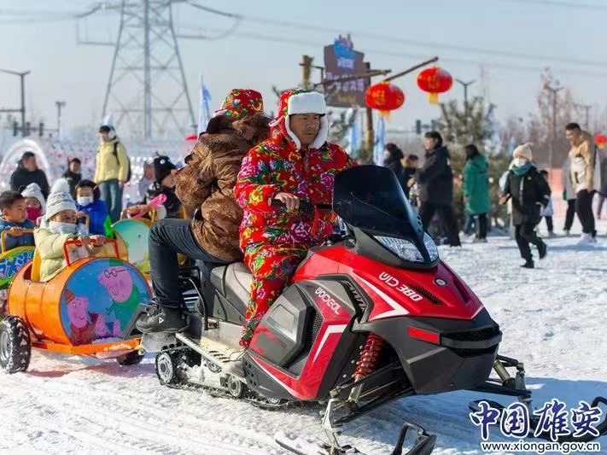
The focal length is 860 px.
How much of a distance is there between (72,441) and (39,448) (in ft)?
0.54

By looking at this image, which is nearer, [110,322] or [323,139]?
[323,139]

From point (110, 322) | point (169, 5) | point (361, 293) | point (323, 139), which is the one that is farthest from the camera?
point (169, 5)

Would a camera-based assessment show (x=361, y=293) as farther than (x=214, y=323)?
No

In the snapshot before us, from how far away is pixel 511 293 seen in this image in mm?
8971

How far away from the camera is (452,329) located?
3.69 metres

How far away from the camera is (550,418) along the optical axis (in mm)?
4029

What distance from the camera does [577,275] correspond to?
10.4 metres

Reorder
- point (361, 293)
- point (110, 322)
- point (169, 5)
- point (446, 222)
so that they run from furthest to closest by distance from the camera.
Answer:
point (169, 5)
point (446, 222)
point (110, 322)
point (361, 293)

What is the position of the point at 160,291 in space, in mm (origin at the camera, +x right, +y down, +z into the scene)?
(-878, 392, 5252)

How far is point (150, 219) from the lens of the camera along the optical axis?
31.6ft

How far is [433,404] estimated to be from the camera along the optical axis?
15.4ft

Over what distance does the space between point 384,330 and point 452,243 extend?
10083 mm

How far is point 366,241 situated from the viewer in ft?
13.1

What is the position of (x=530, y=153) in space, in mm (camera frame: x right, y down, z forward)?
(2834, -927, 10760)

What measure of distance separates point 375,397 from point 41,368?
301cm

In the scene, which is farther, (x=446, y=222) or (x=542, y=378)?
(x=446, y=222)

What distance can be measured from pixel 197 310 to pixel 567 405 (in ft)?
7.15

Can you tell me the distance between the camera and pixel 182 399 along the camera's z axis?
4.96 meters

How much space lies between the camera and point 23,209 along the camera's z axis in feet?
24.1

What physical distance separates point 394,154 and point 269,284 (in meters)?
9.64

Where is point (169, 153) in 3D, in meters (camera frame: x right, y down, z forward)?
(-4.23, -2.34, 27.05)

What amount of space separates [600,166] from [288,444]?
12837mm
